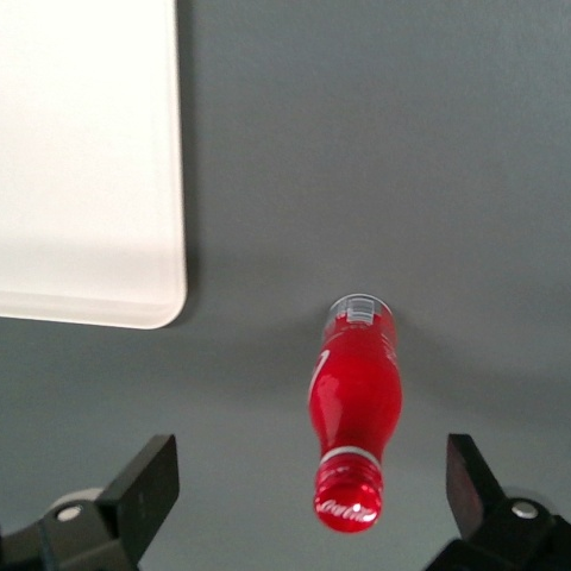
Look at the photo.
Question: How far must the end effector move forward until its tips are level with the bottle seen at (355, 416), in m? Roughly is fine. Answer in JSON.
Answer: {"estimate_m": 0.07}

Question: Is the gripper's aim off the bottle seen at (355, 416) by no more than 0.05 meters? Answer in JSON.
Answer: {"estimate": true}

